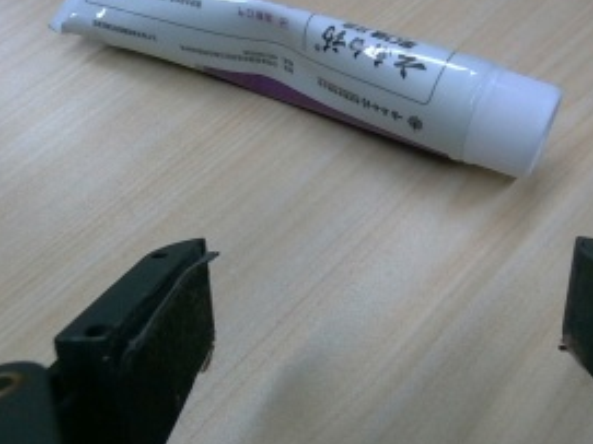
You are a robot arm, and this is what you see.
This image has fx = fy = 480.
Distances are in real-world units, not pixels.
- straight-line distance the spot at pixel (423, 281) to the spot at pixel (219, 88): 108 millimetres.
- the toothpaste tube at (327, 60) depth (from camera): 143 millimetres.
- excess range of the spot at pixel (213, 90) relative to the spot at pixel (530, 217): 52 millimetres.
- the spot at pixel (351, 375) vs the spot at pixel (219, 88) closest: The spot at pixel (351, 375).
- 3D dist the toothpaste tube at (327, 60) to the spot at pixel (351, 375): 91 millimetres.
- farther from viewpoint the spot at pixel (423, 281) vs the spot at pixel (128, 22): The spot at pixel (128, 22).
